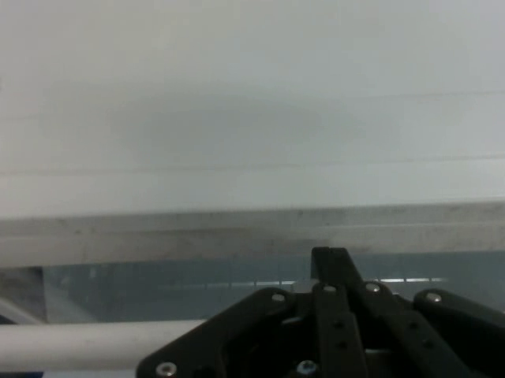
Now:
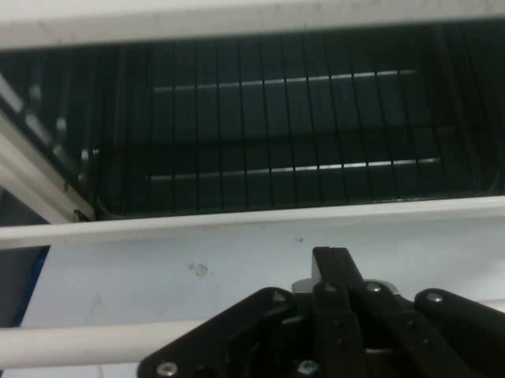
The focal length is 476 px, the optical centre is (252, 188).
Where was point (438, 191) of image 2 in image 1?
hidden
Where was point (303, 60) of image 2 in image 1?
hidden
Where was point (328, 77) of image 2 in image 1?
hidden
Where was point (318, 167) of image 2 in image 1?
hidden
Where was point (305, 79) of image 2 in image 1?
hidden
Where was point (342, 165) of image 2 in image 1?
hidden
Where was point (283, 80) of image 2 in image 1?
hidden
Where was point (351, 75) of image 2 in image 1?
hidden
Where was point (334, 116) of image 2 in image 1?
hidden
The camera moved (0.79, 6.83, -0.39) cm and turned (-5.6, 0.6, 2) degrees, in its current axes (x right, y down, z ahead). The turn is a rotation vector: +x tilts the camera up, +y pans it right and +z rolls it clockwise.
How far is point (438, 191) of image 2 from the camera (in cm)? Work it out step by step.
Match in image 1: hidden, so can't triangulate
Depth ≈ 47.2 cm
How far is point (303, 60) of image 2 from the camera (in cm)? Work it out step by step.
Match in image 1: hidden, so can't triangulate
Depth ≈ 53.8 cm
